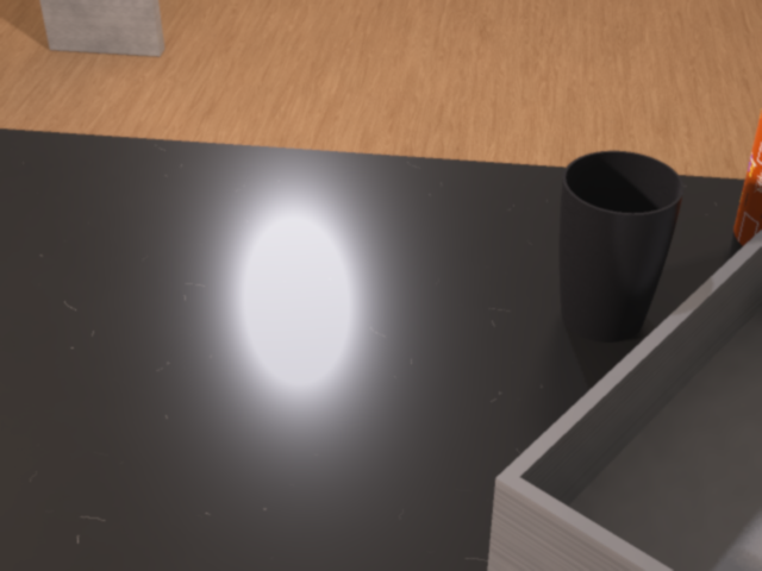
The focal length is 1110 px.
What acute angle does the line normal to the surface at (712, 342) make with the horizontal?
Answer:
around 0°
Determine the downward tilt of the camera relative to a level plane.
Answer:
around 38°
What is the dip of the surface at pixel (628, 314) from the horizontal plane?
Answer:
around 83°
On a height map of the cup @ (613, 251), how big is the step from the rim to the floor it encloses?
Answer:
around 8.2 cm
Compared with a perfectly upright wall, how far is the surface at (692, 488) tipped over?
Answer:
around 90°
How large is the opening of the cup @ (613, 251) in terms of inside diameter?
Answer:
around 5.9 cm
